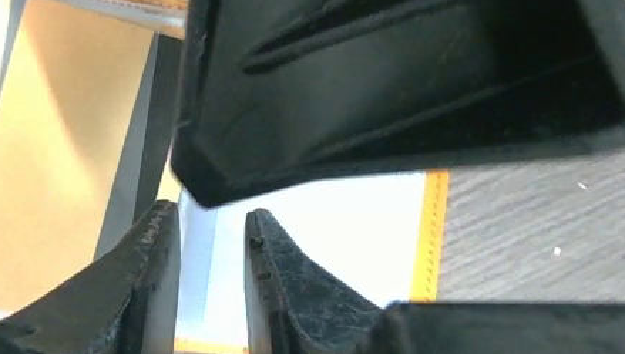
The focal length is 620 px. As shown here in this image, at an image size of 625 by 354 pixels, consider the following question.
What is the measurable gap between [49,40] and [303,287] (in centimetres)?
10.4

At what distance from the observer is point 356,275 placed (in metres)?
0.198

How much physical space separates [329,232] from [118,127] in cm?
7.2

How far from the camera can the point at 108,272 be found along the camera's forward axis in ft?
0.320

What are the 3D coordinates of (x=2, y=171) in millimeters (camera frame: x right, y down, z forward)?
(-82, -1, 153)

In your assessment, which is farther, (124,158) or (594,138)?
(124,158)

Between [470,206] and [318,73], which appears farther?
[470,206]

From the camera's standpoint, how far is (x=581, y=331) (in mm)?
37

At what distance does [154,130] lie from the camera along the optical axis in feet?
0.546

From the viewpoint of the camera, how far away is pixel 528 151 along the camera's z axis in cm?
8.0

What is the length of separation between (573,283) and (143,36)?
0.535ft

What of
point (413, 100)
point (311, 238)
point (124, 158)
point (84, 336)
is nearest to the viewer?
point (84, 336)

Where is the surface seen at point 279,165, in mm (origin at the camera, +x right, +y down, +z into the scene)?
(-6, -2, 107)

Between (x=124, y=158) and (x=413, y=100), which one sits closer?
(x=413, y=100)

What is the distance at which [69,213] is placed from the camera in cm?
16.1

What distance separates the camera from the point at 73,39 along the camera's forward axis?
15.5cm

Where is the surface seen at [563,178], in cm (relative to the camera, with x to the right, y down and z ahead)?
(8.2, 0.0, 21.8)

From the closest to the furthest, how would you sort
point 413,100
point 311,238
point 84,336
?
point 84,336 < point 413,100 < point 311,238

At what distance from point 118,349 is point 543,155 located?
5.5 cm

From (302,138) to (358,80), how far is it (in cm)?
1.5

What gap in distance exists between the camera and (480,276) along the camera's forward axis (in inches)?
8.35

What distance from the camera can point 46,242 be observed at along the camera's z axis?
15.9 cm
